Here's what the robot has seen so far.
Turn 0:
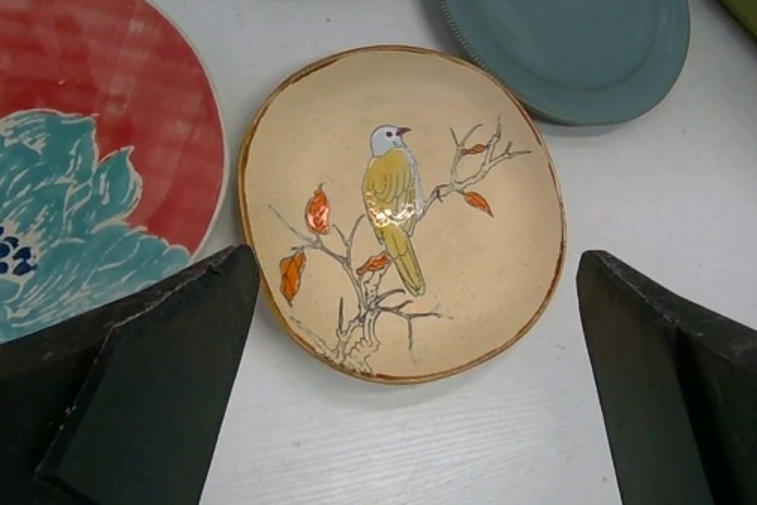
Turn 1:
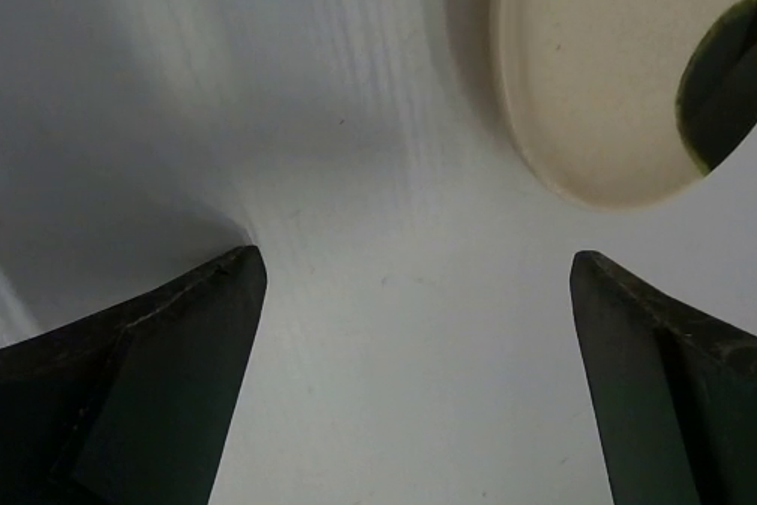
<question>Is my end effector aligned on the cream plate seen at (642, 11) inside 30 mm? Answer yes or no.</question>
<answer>No.</answer>
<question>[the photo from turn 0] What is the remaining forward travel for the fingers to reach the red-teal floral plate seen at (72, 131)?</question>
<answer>Approx. 132 mm.</answer>
